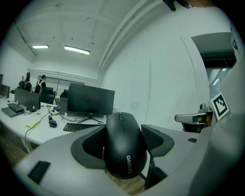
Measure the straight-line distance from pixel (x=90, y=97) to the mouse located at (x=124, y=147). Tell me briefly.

Around 69.4 cm, point to point.

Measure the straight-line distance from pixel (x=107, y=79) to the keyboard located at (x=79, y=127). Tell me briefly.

Around 206.4 cm, point to point.

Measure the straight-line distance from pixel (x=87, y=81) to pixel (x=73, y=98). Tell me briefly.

Around 254.0 cm, point to point.

